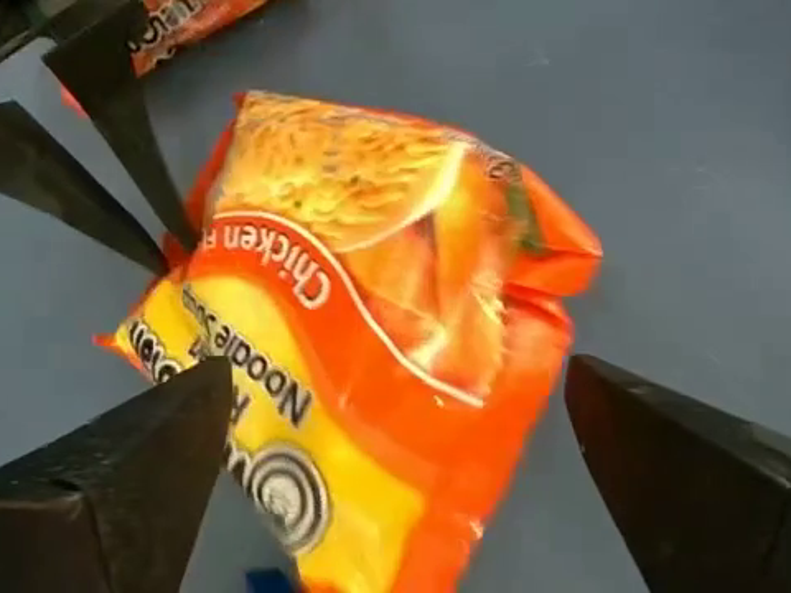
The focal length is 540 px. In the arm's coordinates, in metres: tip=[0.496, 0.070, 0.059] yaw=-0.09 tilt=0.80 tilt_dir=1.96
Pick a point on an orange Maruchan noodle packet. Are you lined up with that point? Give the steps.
Orange Maruchan noodle packet: pixel (391, 256)
Going straight down, the gripper lands at: (415, 386)
Offset right in the picture ≈ -0.004 m
Offset up in the picture ≈ 0.028 m
Picture right, in the arm's axes = (cos(yaw), sin(yaw)) = (cos(-0.09), sin(-0.09)) = (0.996, -0.090)
Picture up, in the arm's axes = (-sin(yaw), cos(yaw)) = (0.090, 0.996)
Move = offset right × picture right + offset up × picture up = -0.004 × (0.996, -0.090) + 0.028 × (0.090, 0.996) = (-0.001, 0.028) m
New position = tip + move = (0.496, 0.070) + (-0.001, 0.028) = (0.495, 0.098) m
Length of the move = √((-0.001)² + 0.028²) = 0.028 m
Lined up (within 0.02 m)? 0.028 ≥ 0.02, so no
